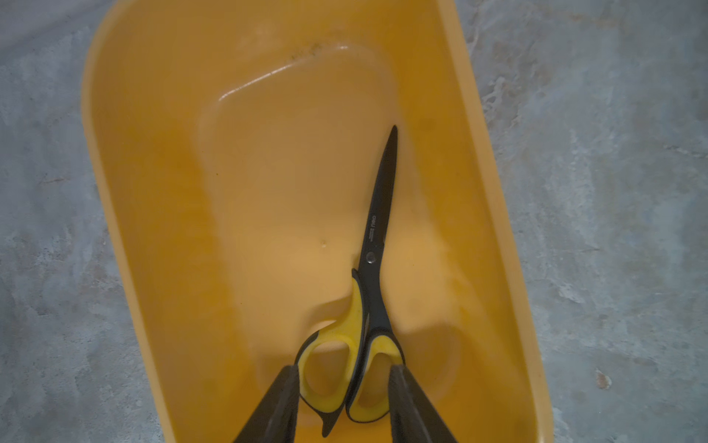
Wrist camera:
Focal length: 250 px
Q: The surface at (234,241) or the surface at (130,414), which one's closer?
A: the surface at (234,241)
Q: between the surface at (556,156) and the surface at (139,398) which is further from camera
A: the surface at (139,398)
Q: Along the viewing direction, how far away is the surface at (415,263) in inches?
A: about 6.3 inches
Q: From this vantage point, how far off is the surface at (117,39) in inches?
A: about 4.5 inches
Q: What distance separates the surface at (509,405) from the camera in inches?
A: about 4.2 inches
